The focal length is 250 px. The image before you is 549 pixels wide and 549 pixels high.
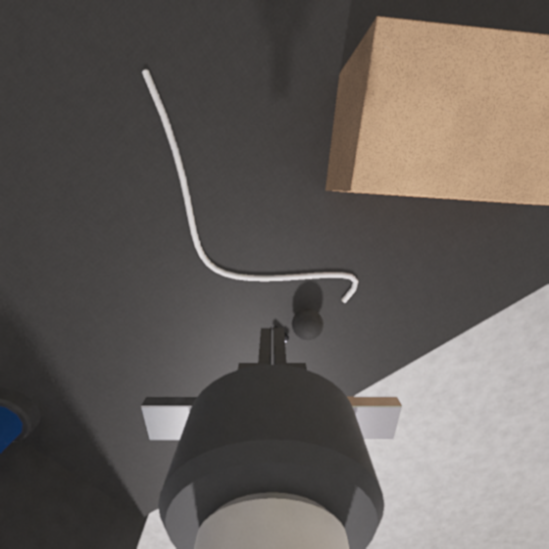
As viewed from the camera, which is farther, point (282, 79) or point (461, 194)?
point (282, 79)

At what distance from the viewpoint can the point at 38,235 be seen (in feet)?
1.013

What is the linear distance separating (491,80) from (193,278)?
34.7 cm

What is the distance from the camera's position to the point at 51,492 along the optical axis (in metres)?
0.408

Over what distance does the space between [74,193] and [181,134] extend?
0.147 meters

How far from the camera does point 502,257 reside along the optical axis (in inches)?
13.48

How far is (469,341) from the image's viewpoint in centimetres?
114.4

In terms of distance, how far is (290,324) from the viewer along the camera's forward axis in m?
0.364

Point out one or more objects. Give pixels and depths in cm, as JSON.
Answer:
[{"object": "box", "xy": [443, 114], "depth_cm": 19.9}, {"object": "ball", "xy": [307, 324], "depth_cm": 31.9}]

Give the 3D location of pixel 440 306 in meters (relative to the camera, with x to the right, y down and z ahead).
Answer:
(0.242, 0.046, 0.363)

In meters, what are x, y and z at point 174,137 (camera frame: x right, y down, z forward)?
(-0.112, -0.154, 0.280)

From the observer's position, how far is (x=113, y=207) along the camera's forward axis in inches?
11.87

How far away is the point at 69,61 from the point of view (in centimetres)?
25.4

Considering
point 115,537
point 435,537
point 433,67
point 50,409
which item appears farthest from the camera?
point 435,537

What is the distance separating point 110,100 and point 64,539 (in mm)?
630

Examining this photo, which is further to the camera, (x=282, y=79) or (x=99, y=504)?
(x=99, y=504)

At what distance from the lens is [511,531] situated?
65.03 inches
